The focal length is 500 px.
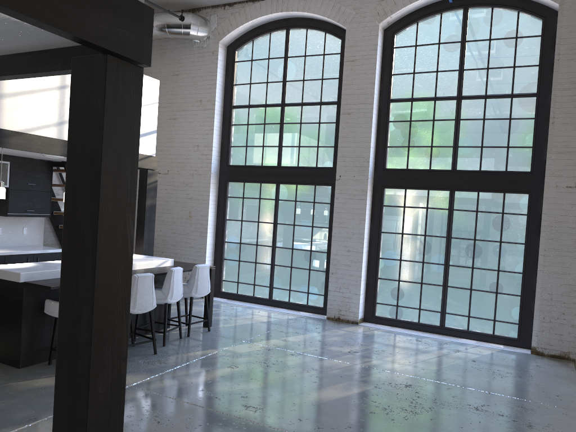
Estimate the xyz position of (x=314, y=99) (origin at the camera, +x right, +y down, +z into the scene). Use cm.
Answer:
(45, -215, 864)

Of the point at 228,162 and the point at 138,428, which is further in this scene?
the point at 228,162

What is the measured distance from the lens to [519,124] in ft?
23.6

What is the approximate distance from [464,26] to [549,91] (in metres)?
1.58

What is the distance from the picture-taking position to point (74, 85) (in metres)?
1.60

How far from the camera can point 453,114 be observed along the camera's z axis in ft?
24.9

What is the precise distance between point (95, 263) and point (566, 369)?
6356 mm

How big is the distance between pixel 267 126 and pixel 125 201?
761 cm

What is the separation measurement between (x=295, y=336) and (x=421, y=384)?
2.10 metres

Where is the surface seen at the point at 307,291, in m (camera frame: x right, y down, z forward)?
(0.34, 1.17, 8.69)

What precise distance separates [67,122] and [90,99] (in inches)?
191

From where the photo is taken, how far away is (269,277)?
9027 millimetres

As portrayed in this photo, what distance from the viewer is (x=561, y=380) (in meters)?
5.72

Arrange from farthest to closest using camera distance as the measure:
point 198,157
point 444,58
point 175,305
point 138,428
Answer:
1. point 198,157
2. point 175,305
3. point 444,58
4. point 138,428

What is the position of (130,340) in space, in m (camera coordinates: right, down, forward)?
(-1.97, 1.45, 6.21)

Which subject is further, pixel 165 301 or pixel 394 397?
pixel 165 301

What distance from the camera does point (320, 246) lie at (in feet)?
28.2

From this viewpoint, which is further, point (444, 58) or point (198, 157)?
point (198, 157)

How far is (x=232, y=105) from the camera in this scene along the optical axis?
368 inches

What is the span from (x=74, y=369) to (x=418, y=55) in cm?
749

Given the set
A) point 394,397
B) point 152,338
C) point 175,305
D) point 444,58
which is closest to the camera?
point 394,397

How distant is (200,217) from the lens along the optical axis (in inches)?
367

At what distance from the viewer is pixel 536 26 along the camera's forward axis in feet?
23.3
